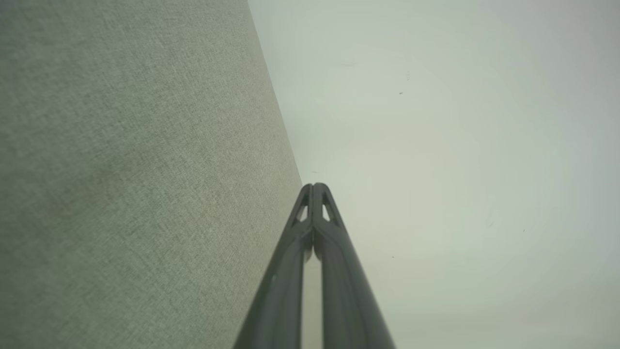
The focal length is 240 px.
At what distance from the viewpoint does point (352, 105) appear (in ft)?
1.49

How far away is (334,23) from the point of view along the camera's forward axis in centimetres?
39.1

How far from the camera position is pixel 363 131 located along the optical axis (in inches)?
19.09

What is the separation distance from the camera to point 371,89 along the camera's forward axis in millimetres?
437

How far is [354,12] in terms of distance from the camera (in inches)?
15.17

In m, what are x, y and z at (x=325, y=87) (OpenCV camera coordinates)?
(0.027, -0.184, 0.446)

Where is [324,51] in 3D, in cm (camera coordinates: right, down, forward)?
(2.3, -23.6, 41.1)

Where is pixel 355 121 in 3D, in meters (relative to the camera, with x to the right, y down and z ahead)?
(0.089, -0.128, 0.474)

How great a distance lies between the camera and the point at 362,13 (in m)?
0.39

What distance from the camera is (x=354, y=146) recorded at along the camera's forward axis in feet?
1.68

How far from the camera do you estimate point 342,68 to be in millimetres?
421

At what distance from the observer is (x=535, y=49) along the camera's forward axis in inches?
15.24
